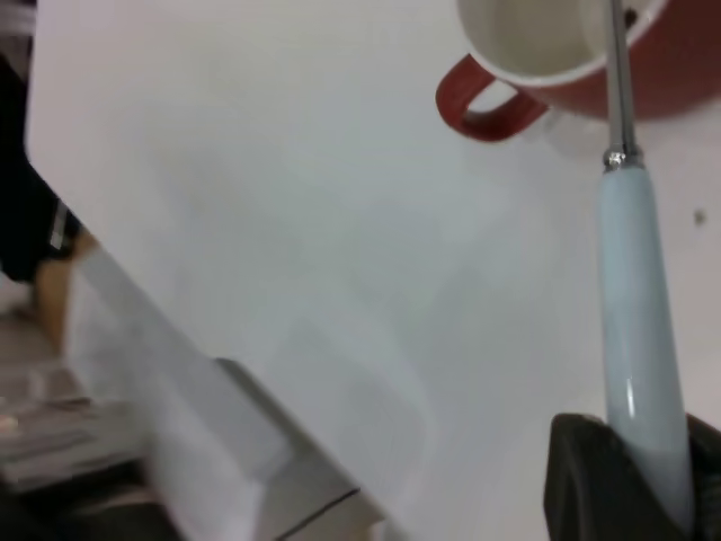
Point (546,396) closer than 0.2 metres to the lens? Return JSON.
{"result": false}
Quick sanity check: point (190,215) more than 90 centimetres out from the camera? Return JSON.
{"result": false}
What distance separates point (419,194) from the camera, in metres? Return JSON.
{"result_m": 0.360}
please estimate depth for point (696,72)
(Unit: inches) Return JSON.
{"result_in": 8.4}
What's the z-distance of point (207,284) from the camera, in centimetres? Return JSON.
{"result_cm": 52.3}
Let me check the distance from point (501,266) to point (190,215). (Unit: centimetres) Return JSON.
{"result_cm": 28.3}
